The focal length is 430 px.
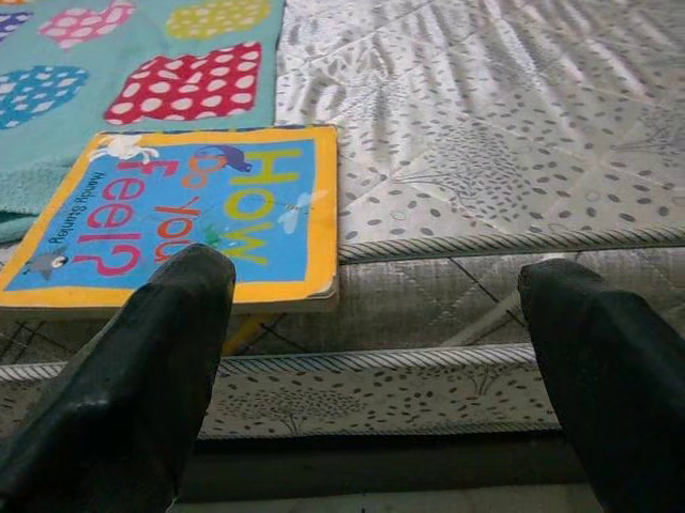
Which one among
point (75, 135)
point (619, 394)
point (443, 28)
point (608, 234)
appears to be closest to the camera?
point (619, 394)

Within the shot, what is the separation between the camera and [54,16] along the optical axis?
583 mm

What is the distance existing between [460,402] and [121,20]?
0.60m

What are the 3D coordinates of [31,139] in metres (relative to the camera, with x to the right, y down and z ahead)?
(-0.261, -0.095, 0.368)

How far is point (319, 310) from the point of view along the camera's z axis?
8.98 inches

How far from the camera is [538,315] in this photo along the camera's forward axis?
93 millimetres

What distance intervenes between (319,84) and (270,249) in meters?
0.23

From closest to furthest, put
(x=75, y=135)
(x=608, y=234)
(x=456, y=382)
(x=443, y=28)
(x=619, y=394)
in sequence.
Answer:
1. (x=619, y=394)
2. (x=608, y=234)
3. (x=456, y=382)
4. (x=75, y=135)
5. (x=443, y=28)

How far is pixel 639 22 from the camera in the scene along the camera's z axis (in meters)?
0.45

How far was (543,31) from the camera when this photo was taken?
0.45 meters

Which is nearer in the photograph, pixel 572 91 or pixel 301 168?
pixel 301 168

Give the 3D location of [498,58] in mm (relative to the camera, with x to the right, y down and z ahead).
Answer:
(152, -187, 420)

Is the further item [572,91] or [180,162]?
[572,91]

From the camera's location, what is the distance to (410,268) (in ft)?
0.84

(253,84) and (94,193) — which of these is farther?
(253,84)

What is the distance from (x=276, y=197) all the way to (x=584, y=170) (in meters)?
0.21

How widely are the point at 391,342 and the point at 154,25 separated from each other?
50.4 centimetres

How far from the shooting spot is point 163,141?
1.079 ft

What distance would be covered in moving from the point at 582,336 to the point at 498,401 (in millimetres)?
268

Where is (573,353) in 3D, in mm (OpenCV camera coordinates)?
(42, 18, 78)

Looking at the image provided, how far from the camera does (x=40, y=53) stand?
50.5 centimetres

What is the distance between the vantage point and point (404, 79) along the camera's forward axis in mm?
407

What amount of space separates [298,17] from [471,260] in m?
0.42
